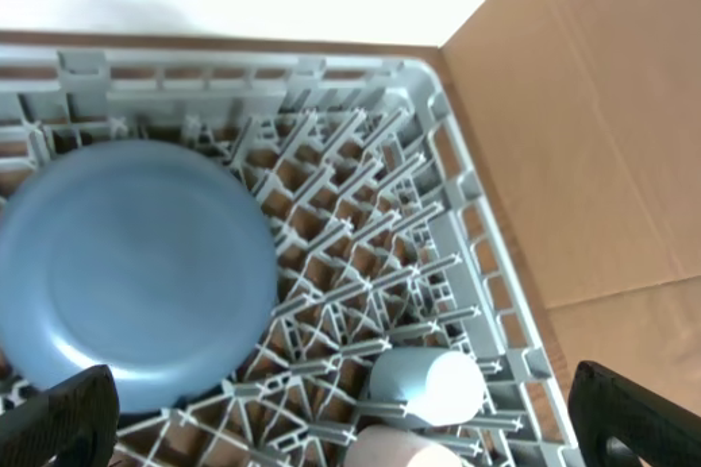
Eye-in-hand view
Input: Work out how far the gripper fingertips are from the cup at pixel (395, 458). Report lengths in cm. Roughly is fine. Leave out the unit.
Output: 28
